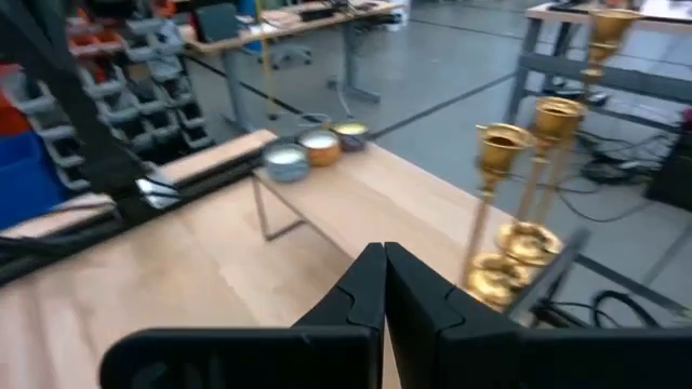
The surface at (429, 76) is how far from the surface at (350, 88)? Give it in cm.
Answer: Best guess: 87.7 centimetres.
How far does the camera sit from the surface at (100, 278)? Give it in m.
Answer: The camera is 0.577 metres from the surface at (100, 278).
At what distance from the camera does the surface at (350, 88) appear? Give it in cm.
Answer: That's 338.9 centimetres.
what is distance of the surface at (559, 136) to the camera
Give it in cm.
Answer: 25.2 centimetres, roughly.
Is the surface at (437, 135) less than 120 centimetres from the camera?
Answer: No
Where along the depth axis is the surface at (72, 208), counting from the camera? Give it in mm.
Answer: Somewhere near 720 millimetres.
